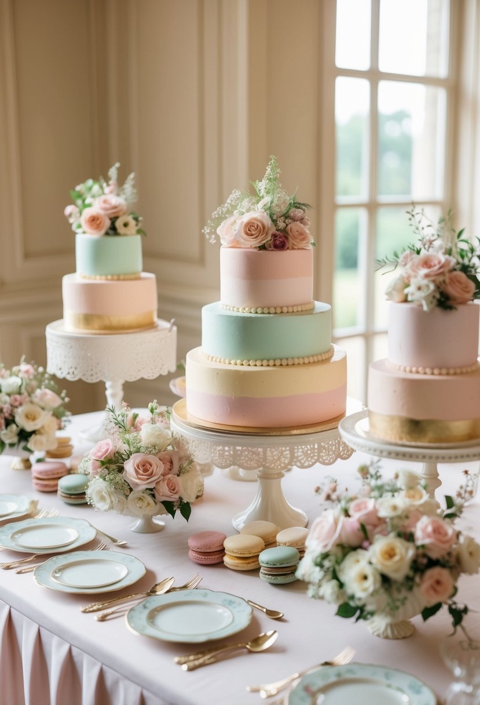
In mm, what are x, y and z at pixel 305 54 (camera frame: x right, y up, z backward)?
(315, 1436, -4004)

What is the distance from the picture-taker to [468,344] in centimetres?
192

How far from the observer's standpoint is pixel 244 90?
3816mm

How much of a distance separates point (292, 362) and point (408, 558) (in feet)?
2.74

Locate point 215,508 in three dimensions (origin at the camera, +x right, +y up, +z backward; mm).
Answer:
(-76, -472, -2521)

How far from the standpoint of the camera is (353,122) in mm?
4332

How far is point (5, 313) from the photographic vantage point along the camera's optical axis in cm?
439

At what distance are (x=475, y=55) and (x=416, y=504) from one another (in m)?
3.67

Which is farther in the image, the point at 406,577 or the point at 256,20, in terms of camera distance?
the point at 256,20

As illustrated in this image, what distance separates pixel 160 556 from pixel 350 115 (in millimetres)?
2870

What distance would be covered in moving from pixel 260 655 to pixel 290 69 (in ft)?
9.88

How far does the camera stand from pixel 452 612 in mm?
1648

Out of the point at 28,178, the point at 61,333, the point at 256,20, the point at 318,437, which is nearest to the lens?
the point at 318,437

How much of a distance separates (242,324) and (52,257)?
2.58m

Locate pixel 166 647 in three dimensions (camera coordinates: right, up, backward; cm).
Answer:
(-15, -61, -171)

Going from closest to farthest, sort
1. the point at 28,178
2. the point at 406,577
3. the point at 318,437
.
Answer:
the point at 406,577, the point at 318,437, the point at 28,178

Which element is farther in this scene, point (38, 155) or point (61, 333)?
point (38, 155)

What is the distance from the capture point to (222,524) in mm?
2391

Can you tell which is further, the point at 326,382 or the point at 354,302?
the point at 354,302

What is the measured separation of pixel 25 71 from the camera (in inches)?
171

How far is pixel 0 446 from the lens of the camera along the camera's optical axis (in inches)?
110

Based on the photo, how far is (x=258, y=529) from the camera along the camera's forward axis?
2.20m

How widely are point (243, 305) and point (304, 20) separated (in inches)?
86.2
